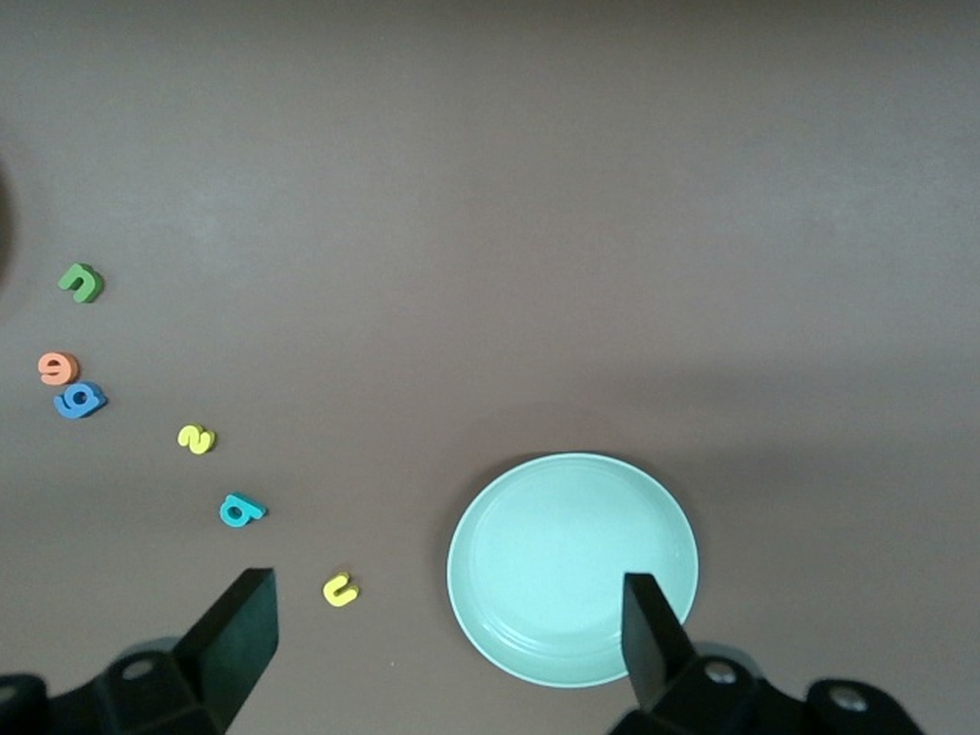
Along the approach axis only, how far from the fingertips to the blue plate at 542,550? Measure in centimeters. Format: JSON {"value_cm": 30.7}
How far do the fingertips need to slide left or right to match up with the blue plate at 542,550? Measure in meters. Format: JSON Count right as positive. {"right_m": 0.054}
